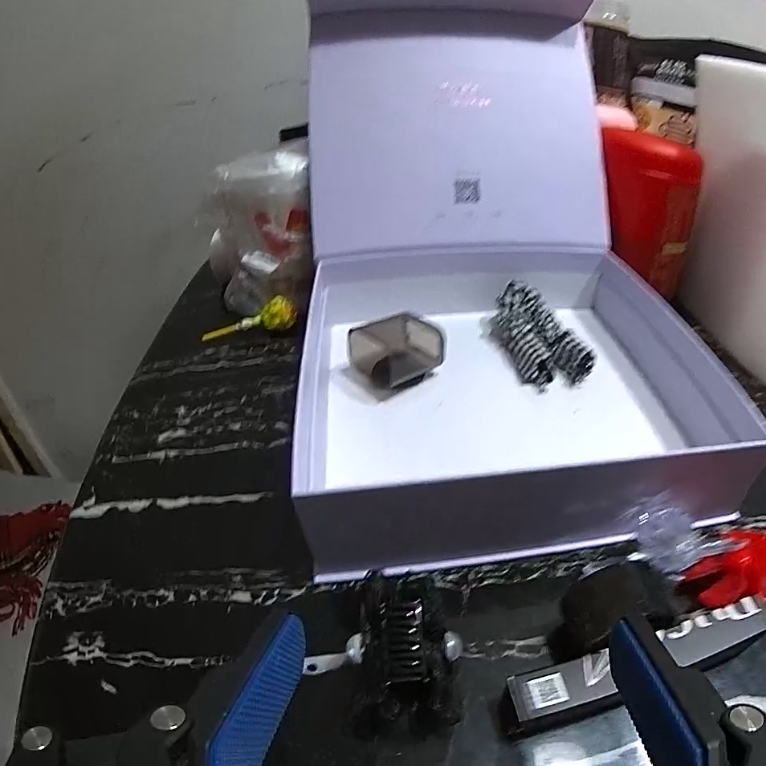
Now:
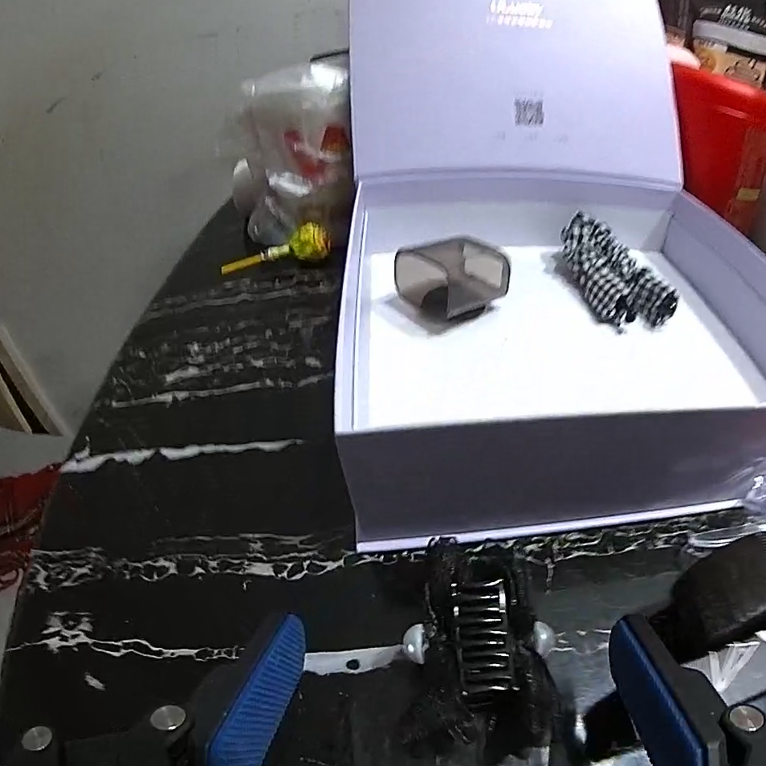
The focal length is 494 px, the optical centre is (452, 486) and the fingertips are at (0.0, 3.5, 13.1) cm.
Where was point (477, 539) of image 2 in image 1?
[406, 571]
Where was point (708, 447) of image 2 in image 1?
[599, 492]
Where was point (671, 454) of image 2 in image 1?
[568, 500]
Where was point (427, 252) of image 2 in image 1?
[374, 329]
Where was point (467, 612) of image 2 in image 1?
[393, 624]
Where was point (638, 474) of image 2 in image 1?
[542, 517]
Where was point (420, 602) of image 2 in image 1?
[358, 619]
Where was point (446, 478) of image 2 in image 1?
[379, 525]
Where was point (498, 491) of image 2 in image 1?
[428, 535]
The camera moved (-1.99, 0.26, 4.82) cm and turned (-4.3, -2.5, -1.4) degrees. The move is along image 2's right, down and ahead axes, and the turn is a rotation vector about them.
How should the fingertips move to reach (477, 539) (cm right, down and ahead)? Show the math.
In image 1: (406, 571)
Lens distortion: small
With the camera's turn undone = (406, 571) rotated by (4.3, 2.5, 1.4) degrees = (426, 532)
Parallax in x = 426 - 477 = -51 px
Pixels from centre = 426 - 452 = -26 px
Depth = (focal length × move right - pixels from centre × move ahead) / parallax = (494 × (-1.99) - (-26) × 4.82) / (-51) = (-983.06 - (-125.32)) / (-51) = -857.74 / (-51) = 16.8 cm
Right of the camera = (x - centre x) × depth / focal length = (477 - 452) × 16.8 / 494 = 0.9 cm
Down from the camera = (y - centre y) × depth / focal length = (539 - 486) × 16.8 / 494 = 1.8 cm
From the fingertips = (right, down, depth) - fingertips = (0.9, 1.8, 16.8) - (0.0, 3.5, 13.1) = (0.9, -1.7, 3.7) cm
If I closed now, would that point be between the fingertips? no
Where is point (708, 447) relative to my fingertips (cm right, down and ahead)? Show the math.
In image 1: (599, 492)
Lens distortion: too large to triangulate
Depth by eye ≈ 15.1 cm
Right of the camera ≈ 8.7 cm
Down from the camera ≈ -1.3 cm
From the fingertips = (right, down, depth) - fingertips = (8.7, -1.3, 15.1) - (0.0, 3.5, 13.1) = (8.7, -4.8, 2.0) cm
If I closed now, would that point be between the fingertips? no
